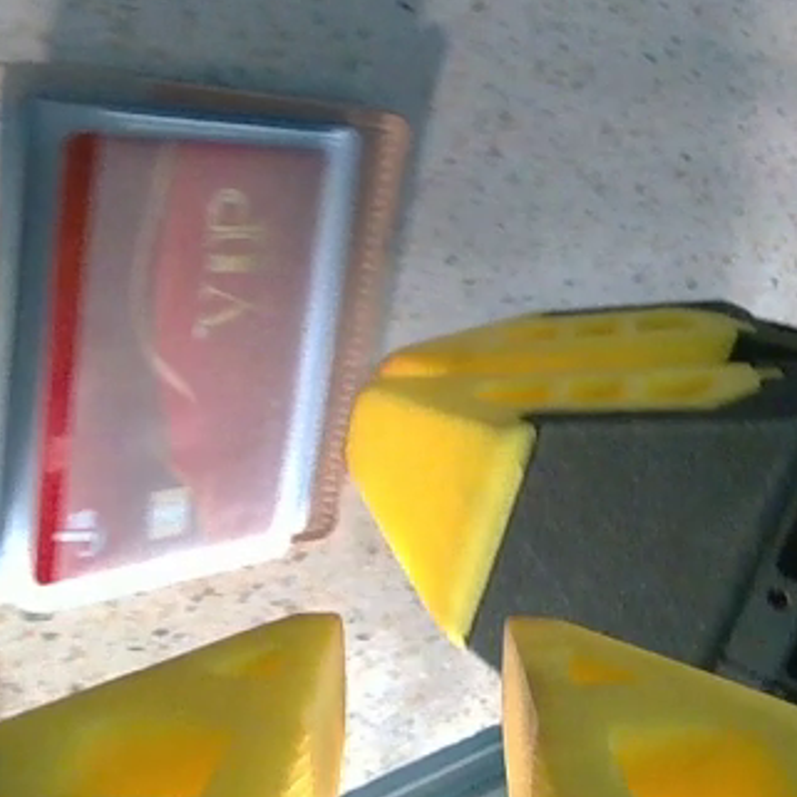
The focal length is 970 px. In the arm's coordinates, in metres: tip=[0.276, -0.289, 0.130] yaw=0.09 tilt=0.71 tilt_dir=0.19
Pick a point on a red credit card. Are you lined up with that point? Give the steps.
Red credit card: pixel (187, 239)
Where the gripper would land if lowered straight down: (37, 328)
Gap right in the image ~ 0.029 m
Gap up in the image ~ 0.010 m
Image right, in the arm's axes = (cos(yaw), sin(yaw)) = (cos(0.09), sin(0.09)) = (0.996, 0.090)
Image up, in the arm's axes = (-sin(yaw), cos(yaw)) = (-0.090, 0.996)
Move = gap right * image right + gap up * image up = 0.029 * (0.996, 0.090) + 0.010 * (-0.090, 0.996) = (0.028, 0.013) m
New position = tip + move = (0.276, -0.289) + (0.028, 0.013) = (0.304, -0.276) m
Distance to move = sqrt(0.028**2 + 0.013**2) = 0.031 m
Lined up (within 0.02 m)? 0.031 >= 0.02, so no
